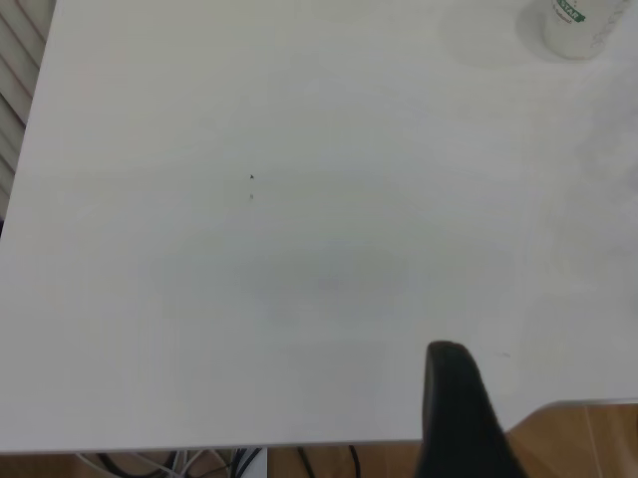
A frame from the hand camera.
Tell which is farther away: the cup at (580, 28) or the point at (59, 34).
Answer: the point at (59, 34)
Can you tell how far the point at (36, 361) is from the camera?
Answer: 500 millimeters
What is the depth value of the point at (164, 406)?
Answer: 479 millimeters
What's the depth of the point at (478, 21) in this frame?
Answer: 631 millimeters
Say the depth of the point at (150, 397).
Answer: 482 millimeters
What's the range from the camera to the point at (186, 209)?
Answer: 554 millimeters
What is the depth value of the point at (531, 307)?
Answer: 496 millimeters
